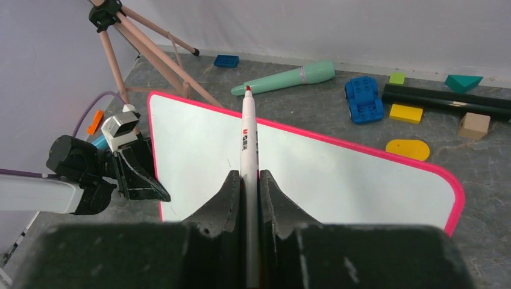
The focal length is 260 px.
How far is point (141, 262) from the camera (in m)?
0.030
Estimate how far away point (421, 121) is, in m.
0.464
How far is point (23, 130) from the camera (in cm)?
66.7
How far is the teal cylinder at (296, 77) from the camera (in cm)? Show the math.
Real size ≈ 23.3 cm
Edges: (232, 93), (334, 68)
Size in the image = √((334 − 232)² + (93 − 68)²) = 105 px
Depth = focal length × real size / size in the image = 260 × 23.3 / 105 = 57.7 cm
